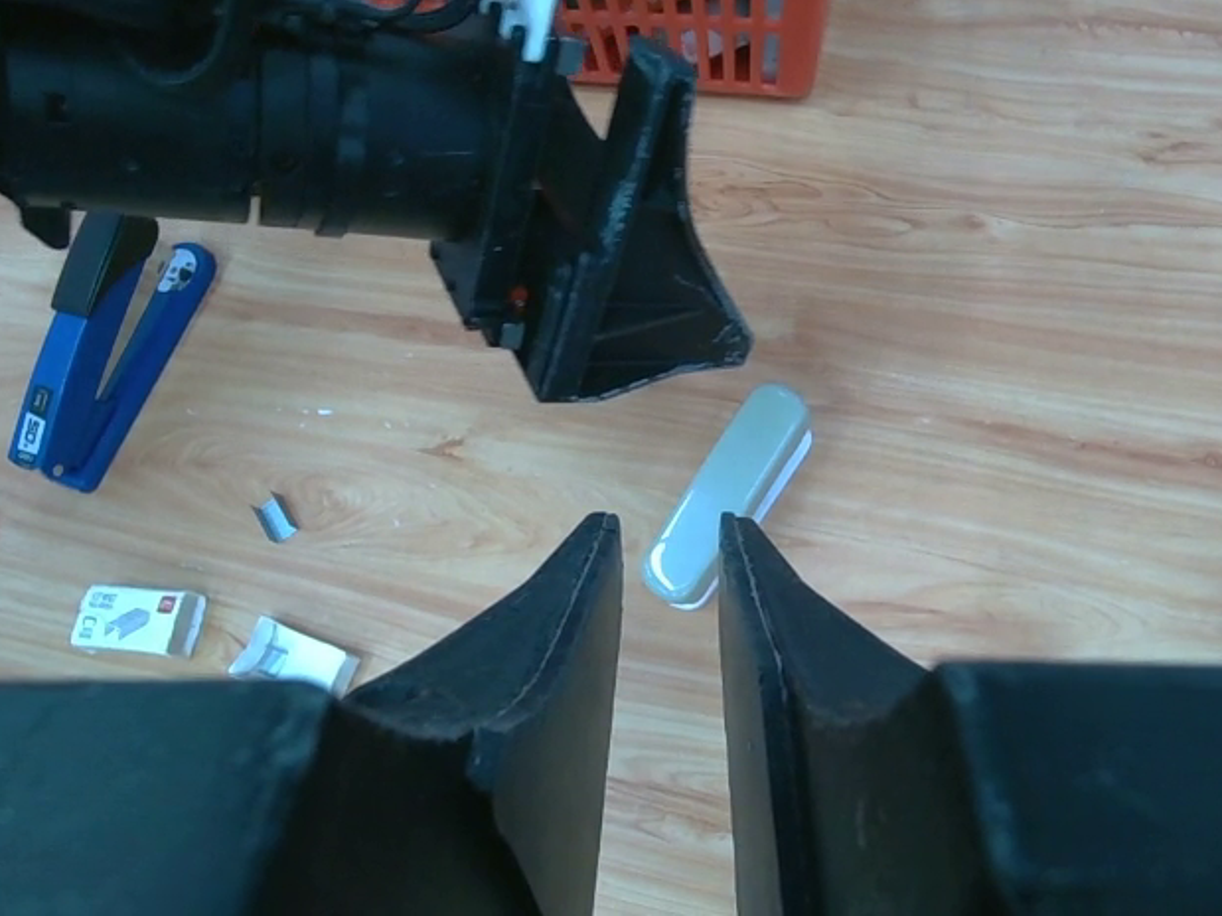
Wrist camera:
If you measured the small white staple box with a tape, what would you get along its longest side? 60 mm.
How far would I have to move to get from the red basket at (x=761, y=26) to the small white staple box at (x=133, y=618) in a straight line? 420 mm.
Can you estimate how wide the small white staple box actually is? 30 mm.
